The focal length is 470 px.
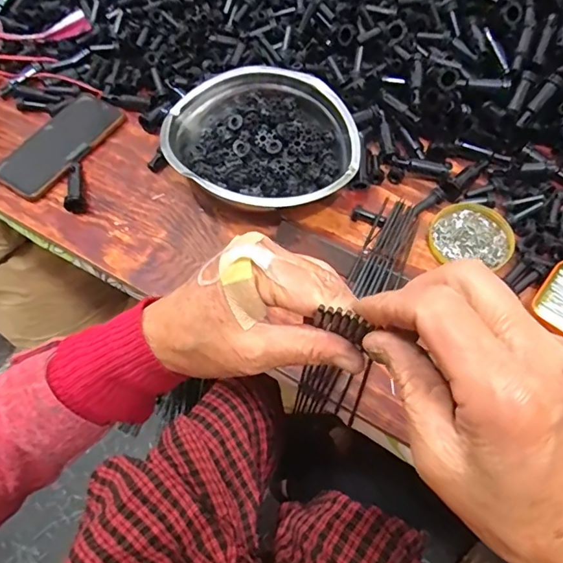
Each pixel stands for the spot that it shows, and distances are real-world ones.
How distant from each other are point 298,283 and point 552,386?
0.12 m

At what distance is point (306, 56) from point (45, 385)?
0.51 metres

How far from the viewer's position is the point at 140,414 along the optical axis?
29.5cm

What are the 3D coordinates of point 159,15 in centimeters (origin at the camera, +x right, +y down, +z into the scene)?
(-16.3, -35.3, 62.5)

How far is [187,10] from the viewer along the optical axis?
63.8 cm

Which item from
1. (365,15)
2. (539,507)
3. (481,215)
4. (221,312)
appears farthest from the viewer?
(365,15)

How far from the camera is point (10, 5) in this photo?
69.8cm

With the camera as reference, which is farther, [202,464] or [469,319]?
[202,464]

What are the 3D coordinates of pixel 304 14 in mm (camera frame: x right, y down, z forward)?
(29, -342, 606)

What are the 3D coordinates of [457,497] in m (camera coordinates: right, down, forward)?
(0.068, 0.083, 0.183)

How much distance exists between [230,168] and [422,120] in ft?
0.75

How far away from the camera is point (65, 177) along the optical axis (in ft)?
1.86

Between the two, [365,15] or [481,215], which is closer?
[481,215]

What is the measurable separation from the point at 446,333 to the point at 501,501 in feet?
0.21

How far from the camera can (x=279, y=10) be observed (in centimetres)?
63.1

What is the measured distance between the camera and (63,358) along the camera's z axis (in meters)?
0.27

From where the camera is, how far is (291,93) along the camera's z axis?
0.56 metres

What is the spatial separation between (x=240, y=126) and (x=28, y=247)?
63.7 cm

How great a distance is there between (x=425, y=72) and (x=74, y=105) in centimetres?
45.1

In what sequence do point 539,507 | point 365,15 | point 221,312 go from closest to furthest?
point 539,507, point 221,312, point 365,15

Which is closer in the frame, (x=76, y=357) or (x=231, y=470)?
(x=76, y=357)

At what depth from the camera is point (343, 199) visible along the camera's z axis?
53.8 cm

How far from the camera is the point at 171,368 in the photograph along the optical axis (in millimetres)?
263
